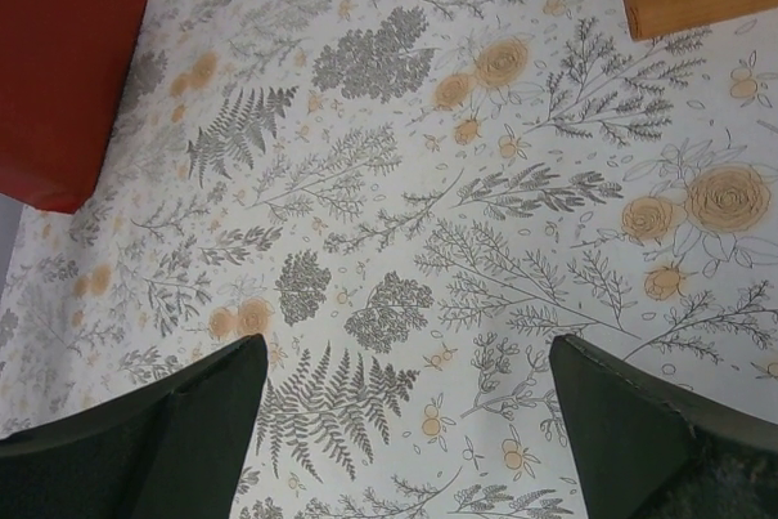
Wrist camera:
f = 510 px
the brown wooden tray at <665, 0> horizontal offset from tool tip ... 14 cm right
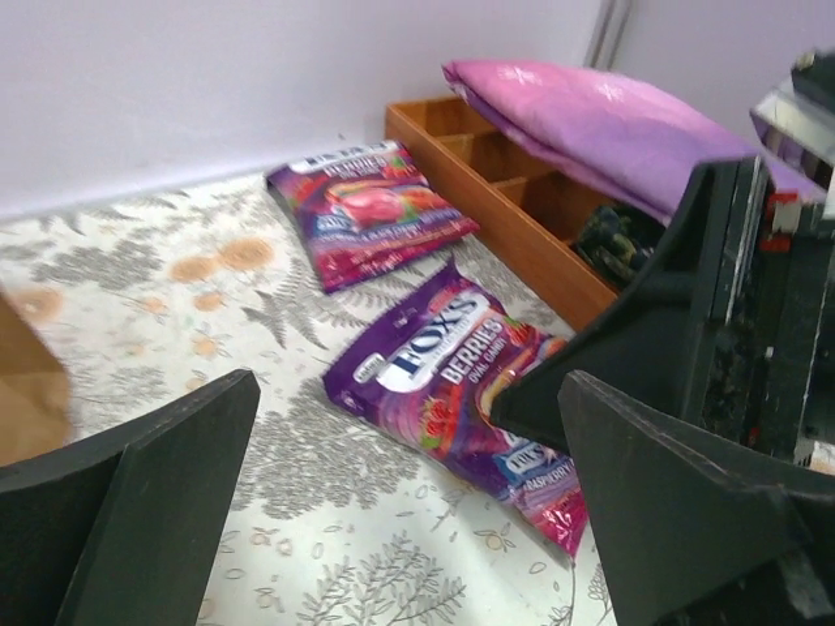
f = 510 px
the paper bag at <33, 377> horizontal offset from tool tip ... 19 cm left
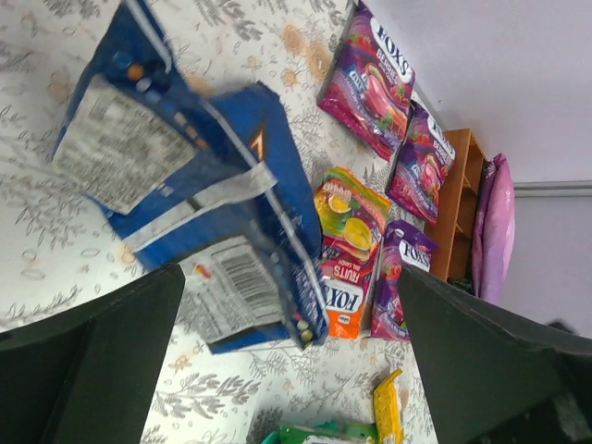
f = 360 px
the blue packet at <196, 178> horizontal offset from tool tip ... 5 cm left
